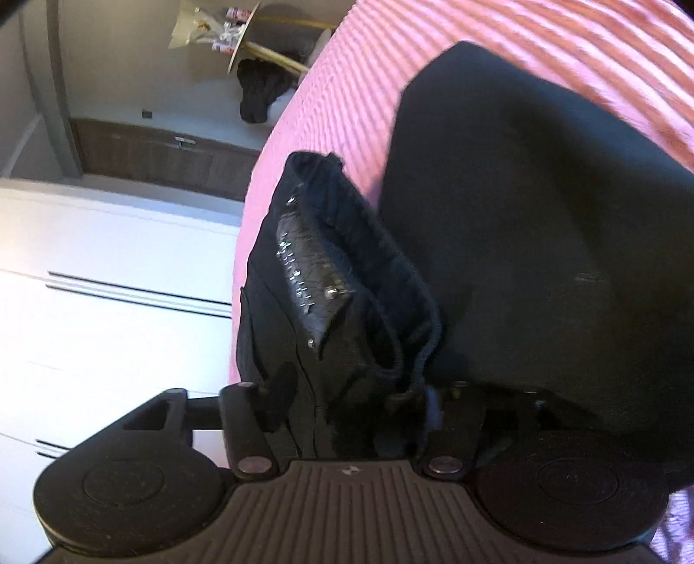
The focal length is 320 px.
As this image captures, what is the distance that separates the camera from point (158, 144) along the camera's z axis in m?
2.593

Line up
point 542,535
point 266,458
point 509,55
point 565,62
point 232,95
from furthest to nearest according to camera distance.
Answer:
point 232,95 → point 509,55 → point 565,62 → point 266,458 → point 542,535

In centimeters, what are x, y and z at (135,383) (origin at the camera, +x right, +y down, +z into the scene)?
(-102.3, 39.4, 125.6)

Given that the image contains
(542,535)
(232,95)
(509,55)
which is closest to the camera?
(542,535)

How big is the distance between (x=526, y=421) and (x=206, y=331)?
1657 millimetres

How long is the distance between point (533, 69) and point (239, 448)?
19.9cm

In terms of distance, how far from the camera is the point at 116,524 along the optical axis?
3.4cm

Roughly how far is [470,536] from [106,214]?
6.250 feet

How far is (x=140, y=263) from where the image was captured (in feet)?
4.617

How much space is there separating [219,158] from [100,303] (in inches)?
88.03

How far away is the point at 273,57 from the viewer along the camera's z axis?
1.455m

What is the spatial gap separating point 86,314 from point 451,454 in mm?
1720

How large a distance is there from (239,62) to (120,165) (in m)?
2.068

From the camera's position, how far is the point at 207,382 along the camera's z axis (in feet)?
4.748

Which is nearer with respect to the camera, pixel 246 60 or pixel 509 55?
pixel 509 55

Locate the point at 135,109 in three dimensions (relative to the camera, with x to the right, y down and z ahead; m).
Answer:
(-1.991, -1.750, 2.123)

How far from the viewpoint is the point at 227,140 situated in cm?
272.3

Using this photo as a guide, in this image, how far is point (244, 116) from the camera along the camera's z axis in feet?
6.610

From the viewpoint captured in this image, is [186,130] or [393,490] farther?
[186,130]

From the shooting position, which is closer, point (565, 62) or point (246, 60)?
point (565, 62)

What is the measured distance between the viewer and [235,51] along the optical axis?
1352mm

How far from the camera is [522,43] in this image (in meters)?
0.119

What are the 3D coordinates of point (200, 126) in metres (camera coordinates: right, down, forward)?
(-1.413, -1.618, 2.490)
